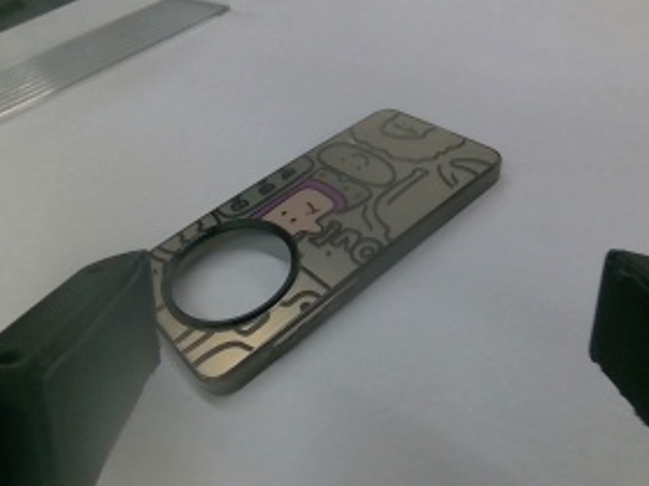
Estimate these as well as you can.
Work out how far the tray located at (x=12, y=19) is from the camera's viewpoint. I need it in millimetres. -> 342 millimetres
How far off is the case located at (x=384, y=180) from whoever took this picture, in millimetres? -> 233 millimetres
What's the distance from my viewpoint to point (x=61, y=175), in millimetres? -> 296 millimetres
